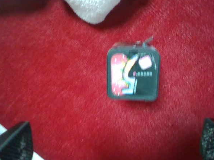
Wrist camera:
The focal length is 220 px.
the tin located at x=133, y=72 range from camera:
177 millimetres.
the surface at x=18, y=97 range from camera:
276 millimetres.
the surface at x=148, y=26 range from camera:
238 millimetres.
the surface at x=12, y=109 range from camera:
281 millimetres.
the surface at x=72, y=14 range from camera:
242 millimetres.
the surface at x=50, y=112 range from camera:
277 millimetres.
